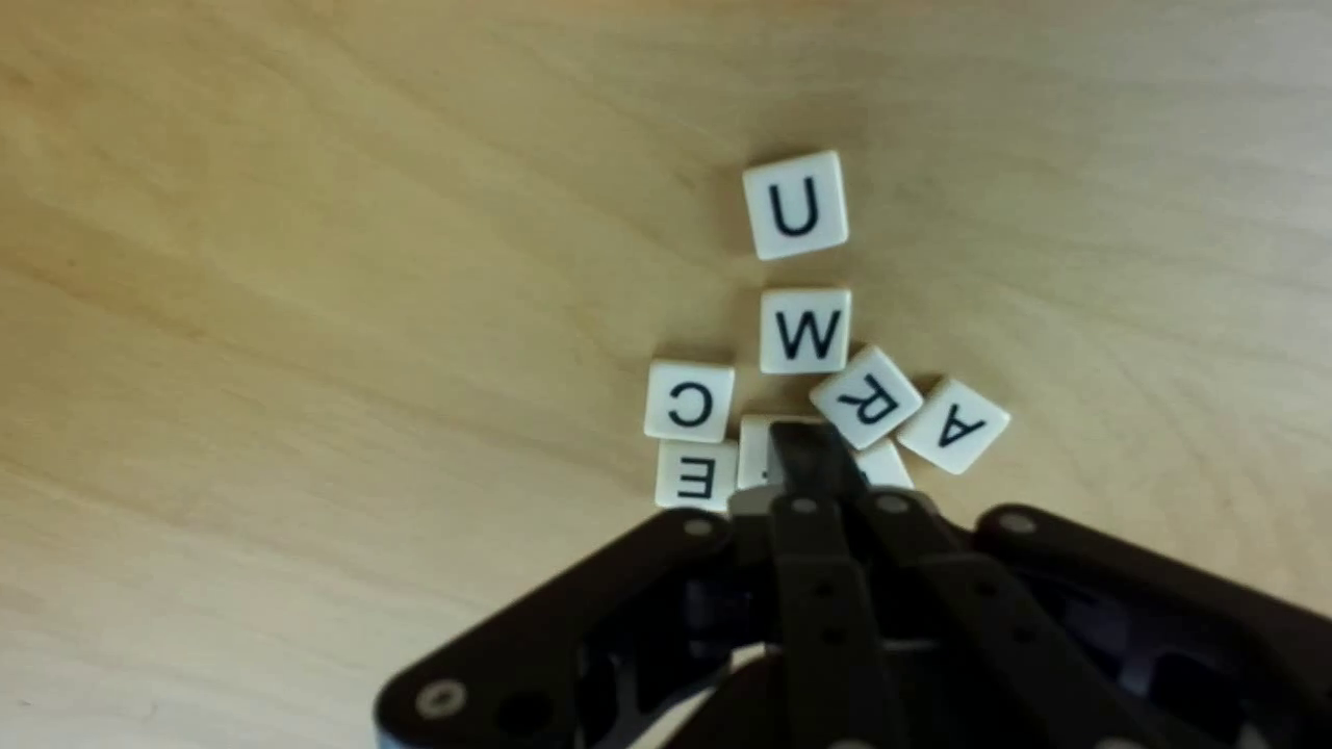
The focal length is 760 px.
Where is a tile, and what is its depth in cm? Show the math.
Pixel: (793, 188)
Edge pixels: (750, 215), (844, 196)
Size in pixels = sqrt((844 - 750)^2 + (215 - 196)^2) = 96 px
Actual size ≈ 1.9 cm
Depth = focal length * actual size / size in pixels = 760 * 1.9 / 96 = 15.0 cm
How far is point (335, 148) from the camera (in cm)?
15.1
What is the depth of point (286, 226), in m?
0.158
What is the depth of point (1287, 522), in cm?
18.7
